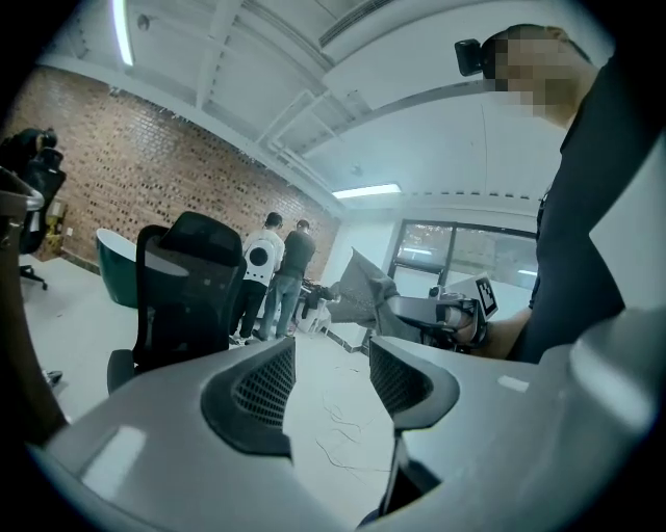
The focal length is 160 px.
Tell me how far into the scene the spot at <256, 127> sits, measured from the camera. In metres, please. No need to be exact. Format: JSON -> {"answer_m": 1.82}
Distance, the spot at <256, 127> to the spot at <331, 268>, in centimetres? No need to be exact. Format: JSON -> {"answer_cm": 293}
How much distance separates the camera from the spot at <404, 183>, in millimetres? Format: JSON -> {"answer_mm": 2246}
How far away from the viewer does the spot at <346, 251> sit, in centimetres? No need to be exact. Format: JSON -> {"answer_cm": 324}
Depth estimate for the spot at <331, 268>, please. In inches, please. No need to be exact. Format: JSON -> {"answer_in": 132}
